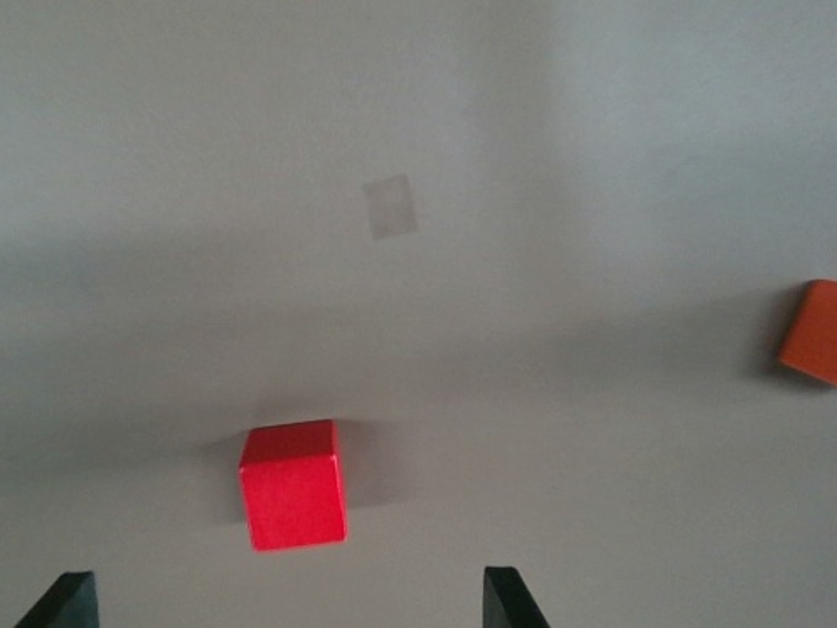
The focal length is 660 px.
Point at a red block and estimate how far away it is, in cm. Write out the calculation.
Location: (292, 485)
Endpoints: (284, 426), (299, 548)
Span in pixels = sqrt((299 - 284)^2 + (548 - 426)^2) = 123 px
True span: about 6.4 cm
Depth = focal length * true span / span in pixels = 660 * 6.4 / 123 = 34.3 cm
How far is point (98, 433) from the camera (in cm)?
36.4
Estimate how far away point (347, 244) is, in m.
0.34
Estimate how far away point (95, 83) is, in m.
0.32
